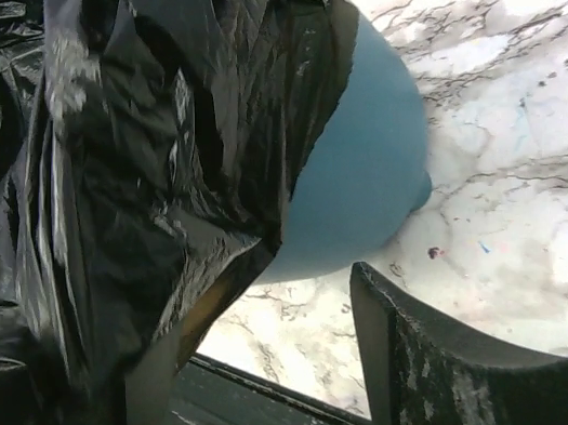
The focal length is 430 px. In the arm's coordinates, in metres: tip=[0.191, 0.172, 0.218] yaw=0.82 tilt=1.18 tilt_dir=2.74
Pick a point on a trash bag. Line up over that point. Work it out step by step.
Trash bag: pixel (69, 257)
Where the gripper would land: (461, 281)
Offset right in the picture ≈ 0.021 m (as if seen from straight overhead; perspective puts the point's pixel left of the landing spot)
Offset up in the picture ≈ 0.000 m
Picture right, in the arm's axes = (cos(yaw), sin(yaw)) = (cos(0.82), sin(0.82)) = (0.682, 0.731)
Picture up, in the arm's axes = (-sin(yaw), cos(yaw)) = (-0.731, 0.682)
Move = offset right × picture right + offset up × picture up = 0.021 × (0.682, 0.731) + 0.000 × (-0.731, 0.682) = (0.014, 0.015) m
New position = tip + move = (0.191, 0.172) + (0.014, 0.015) = (0.205, 0.187) m
Distance to move = √(0.014² + 0.015²) = 0.021 m
Lined up already (within 0.02 m)? 0.021 ≥ 0.02, so no
